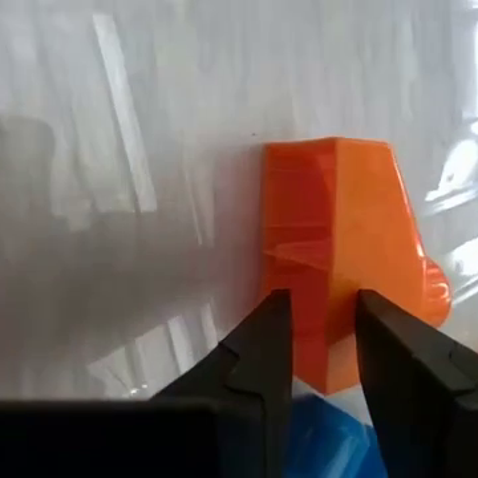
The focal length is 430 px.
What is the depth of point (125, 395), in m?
0.106
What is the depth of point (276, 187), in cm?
11.7
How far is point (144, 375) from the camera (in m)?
0.108
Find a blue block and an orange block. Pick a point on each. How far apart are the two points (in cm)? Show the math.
Blue block: pixel (321, 425), depth ≈ 12.1 cm
Orange block: pixel (341, 226), depth ≈ 10.6 cm
Difference across the image ≈ 5.6 cm
Depth difference = 12.1 - 10.6 = 1.5 cm
Straight-line distance = sqrt(difference across the image^2 + depth difference^2) = sqrt(5.6^2 + 1.5^2) = 5.8 cm
